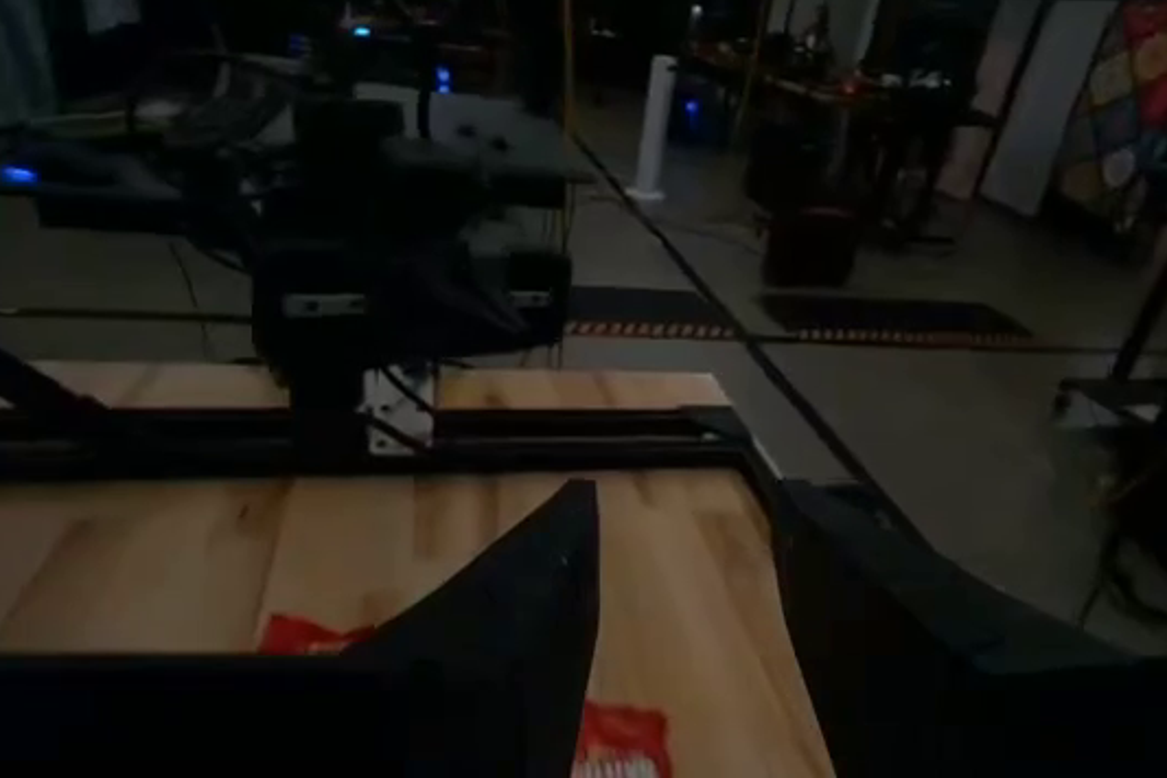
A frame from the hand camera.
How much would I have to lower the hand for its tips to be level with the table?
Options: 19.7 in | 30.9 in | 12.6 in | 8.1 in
12.6 in
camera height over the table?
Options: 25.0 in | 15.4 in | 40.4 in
15.4 in
